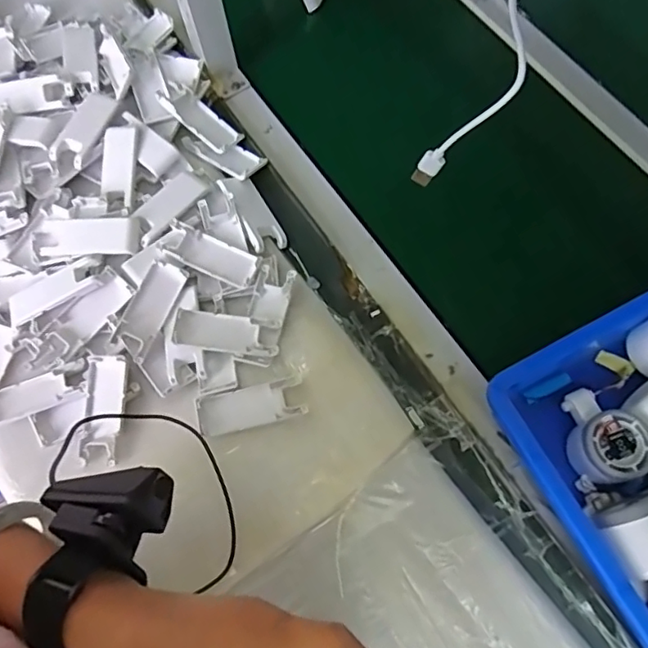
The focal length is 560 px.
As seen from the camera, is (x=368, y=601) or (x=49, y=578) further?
(x=368, y=601)

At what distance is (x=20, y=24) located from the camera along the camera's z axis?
2.362ft

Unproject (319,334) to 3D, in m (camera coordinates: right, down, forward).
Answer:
(-0.005, 0.010, 0.571)

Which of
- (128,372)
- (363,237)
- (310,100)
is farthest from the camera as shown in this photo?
(310,100)

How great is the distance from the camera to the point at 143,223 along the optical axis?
1.940 feet

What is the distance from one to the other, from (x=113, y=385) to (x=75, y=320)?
80 millimetres

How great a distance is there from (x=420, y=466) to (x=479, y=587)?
4.39 inches

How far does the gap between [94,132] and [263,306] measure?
0.932 feet

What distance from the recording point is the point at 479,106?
2.533 feet

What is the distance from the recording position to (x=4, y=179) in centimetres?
61.0

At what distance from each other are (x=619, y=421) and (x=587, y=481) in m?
0.063

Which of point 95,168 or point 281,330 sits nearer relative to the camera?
point 281,330

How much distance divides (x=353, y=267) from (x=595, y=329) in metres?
0.243

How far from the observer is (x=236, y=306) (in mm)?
593

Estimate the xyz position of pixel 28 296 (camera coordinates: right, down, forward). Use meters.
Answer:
(-0.298, -0.028, 0.567)

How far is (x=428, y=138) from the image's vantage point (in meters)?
0.777

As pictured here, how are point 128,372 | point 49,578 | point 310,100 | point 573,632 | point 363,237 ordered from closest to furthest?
point 49,578 → point 573,632 → point 128,372 → point 363,237 → point 310,100

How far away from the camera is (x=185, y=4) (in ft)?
2.063

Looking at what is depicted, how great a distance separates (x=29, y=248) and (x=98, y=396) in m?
0.181

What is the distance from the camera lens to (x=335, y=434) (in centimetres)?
52.2

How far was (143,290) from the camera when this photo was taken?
56.4cm

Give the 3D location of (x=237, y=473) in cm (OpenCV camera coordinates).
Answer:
(-8.0, 13.7, 52.0)

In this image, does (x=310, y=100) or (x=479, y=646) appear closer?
(x=479, y=646)
